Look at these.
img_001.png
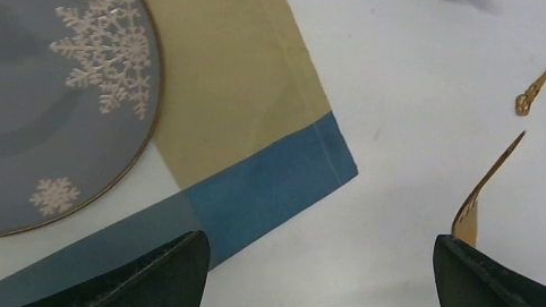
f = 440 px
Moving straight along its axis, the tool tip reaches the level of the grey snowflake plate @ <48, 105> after 13.5 centimetres.
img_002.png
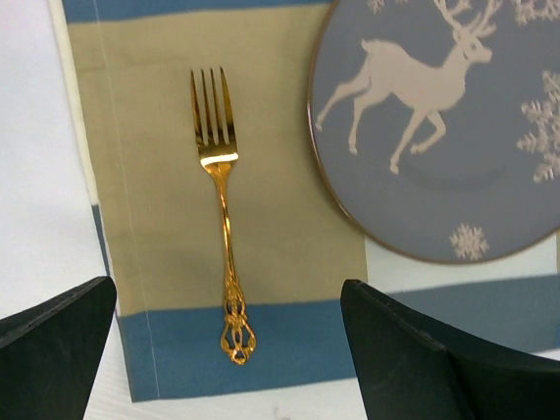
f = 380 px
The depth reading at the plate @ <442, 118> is 25.2 centimetres.
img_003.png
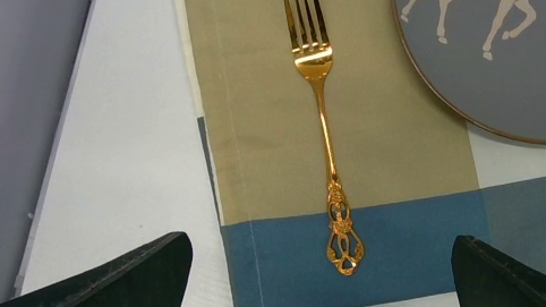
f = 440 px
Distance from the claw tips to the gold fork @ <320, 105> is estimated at 17.6 centimetres.
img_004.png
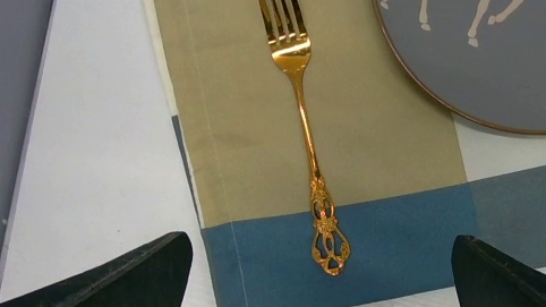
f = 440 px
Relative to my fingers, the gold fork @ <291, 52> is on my left.
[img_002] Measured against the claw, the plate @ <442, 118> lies right.
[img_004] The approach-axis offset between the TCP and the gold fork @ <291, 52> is 17.5 centimetres.
